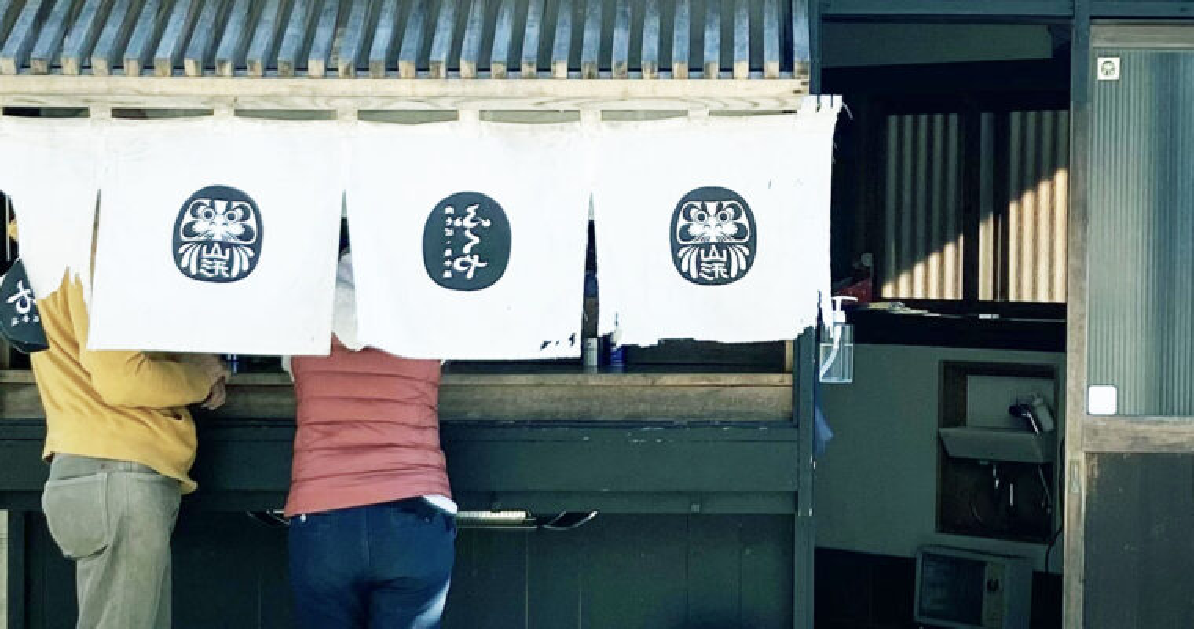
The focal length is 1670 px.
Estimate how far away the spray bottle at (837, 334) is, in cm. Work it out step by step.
Edges: (837, 295), (834, 384)
Actual span ~ 39.6 cm
Span in the image = sqrt((837 - 834)**2 + (384 - 295)**2) = 89 px
Distance = focal length * actual span / span in the image = 1670 * 39.6 / 89 = 743.1 cm
